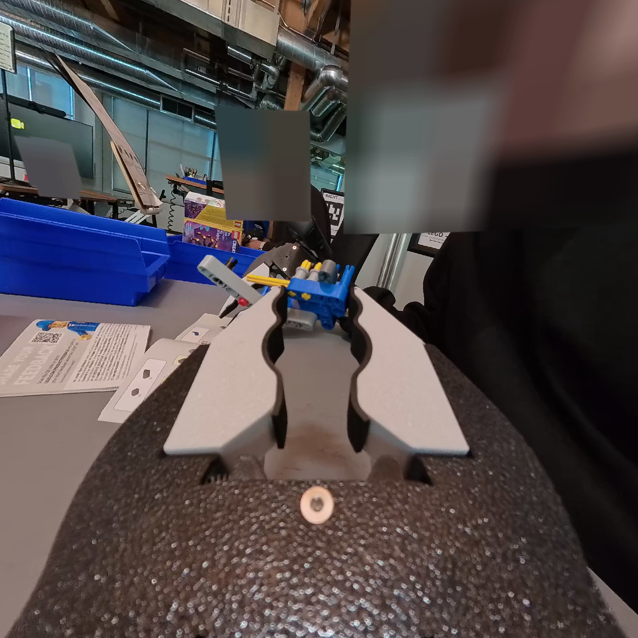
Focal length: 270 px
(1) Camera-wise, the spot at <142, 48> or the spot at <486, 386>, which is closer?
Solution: Closer: the spot at <486, 386>
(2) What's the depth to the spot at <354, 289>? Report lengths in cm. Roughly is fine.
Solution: About 13 cm from the camera.
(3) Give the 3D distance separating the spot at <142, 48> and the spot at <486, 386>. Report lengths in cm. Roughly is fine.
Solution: About 633 cm, straight-line.
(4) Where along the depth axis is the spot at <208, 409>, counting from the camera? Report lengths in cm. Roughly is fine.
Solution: The camera is 7 cm from the spot at <208, 409>.
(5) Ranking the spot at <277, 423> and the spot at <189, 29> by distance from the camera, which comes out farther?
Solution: The spot at <189, 29>.
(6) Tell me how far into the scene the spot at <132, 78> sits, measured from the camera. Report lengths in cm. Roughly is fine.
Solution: It's about 474 cm away.
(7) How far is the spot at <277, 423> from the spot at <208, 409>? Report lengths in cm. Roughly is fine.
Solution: About 2 cm apart.
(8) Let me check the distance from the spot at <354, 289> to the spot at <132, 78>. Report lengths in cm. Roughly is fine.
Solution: Close to 706 cm.
